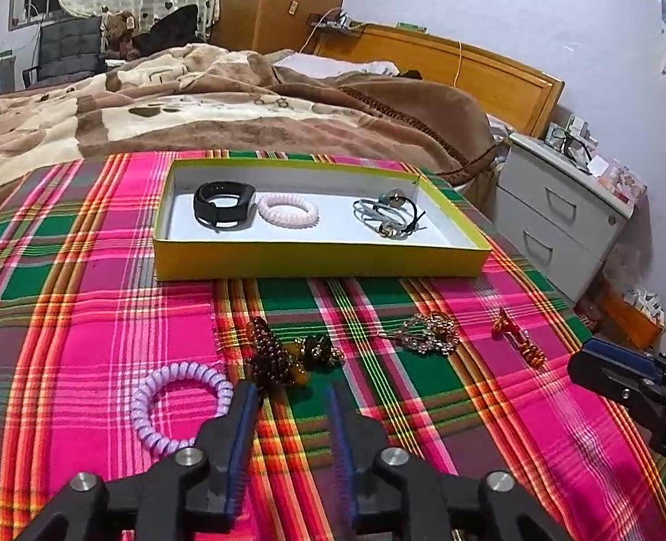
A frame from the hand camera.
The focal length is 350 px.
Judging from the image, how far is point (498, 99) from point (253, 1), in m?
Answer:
1.49 meters
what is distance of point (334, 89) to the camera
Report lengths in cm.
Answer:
106 centimeters
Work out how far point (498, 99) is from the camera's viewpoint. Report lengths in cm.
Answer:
118 centimeters
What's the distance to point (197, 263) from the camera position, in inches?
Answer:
9 inches
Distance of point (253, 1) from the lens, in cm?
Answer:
160 centimeters
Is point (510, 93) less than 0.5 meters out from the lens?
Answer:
Nope
